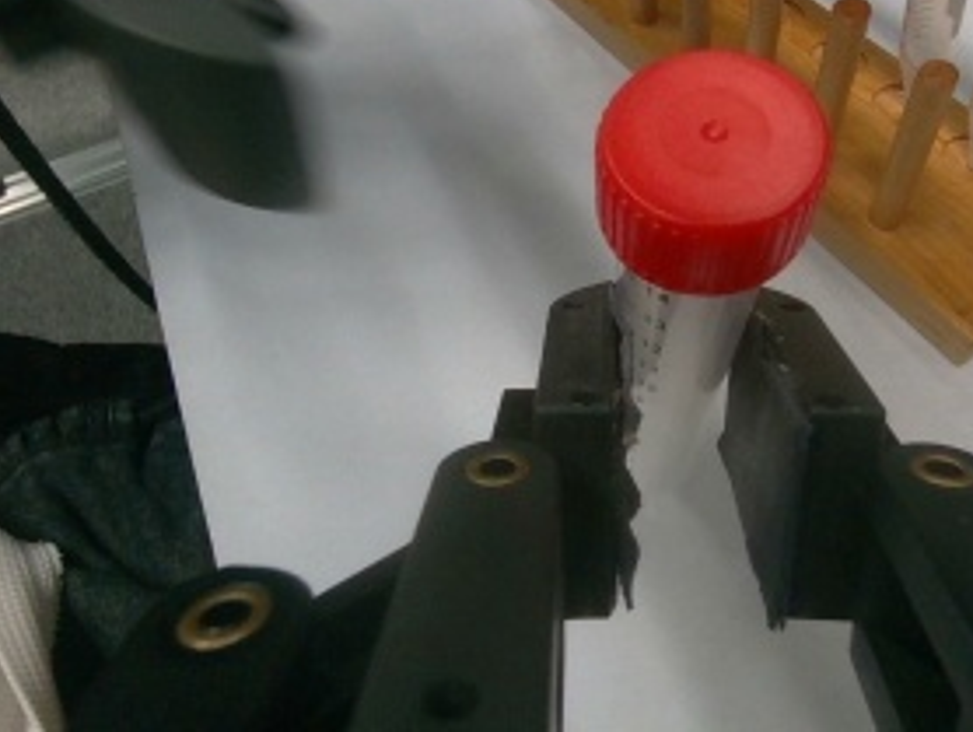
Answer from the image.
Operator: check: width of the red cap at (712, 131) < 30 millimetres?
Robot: yep
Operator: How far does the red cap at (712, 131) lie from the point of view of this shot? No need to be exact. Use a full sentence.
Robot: The red cap at (712, 131) appears at a camera distance of 54 millimetres.
